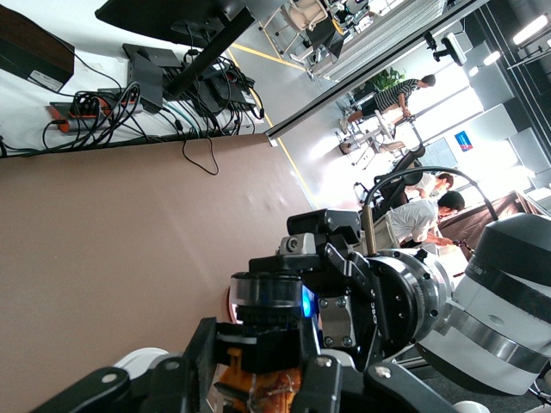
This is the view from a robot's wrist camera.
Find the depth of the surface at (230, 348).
approximately 154 mm
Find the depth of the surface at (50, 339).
approximately 483 mm
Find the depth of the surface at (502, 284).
approximately 298 mm
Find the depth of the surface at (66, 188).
approximately 606 mm
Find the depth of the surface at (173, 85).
approximately 976 mm
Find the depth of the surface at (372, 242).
approximately 316 mm
